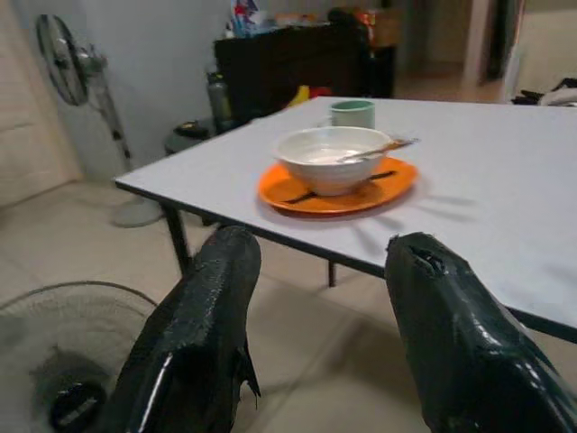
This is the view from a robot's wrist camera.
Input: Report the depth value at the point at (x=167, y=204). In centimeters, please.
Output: About 60.1 cm.
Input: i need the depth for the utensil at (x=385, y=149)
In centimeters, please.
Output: It's 47.0 cm away.
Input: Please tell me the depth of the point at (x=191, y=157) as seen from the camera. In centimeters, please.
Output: The camera is 75.5 cm from the point at (x=191, y=157).
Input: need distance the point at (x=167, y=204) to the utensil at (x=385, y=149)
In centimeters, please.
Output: Straight line: 35.3 cm.
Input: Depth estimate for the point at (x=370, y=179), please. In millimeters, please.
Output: I'd estimate 534 mm.
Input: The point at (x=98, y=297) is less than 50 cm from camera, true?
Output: Nope.
